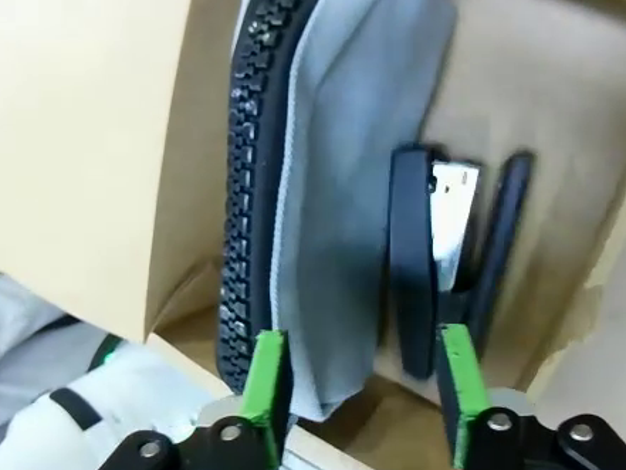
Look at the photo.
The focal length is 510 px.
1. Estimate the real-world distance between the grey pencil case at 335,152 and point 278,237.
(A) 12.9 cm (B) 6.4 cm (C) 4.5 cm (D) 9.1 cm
(C)
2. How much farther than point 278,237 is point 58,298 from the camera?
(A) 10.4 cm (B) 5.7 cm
(A)
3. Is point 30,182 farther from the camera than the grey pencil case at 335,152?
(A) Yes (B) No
(A)
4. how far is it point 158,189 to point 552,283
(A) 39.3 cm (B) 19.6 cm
(B)
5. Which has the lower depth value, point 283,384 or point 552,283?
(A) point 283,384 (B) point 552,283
(A)
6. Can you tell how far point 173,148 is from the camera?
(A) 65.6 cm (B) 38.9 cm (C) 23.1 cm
(C)
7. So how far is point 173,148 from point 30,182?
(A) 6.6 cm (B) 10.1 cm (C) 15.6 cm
(B)
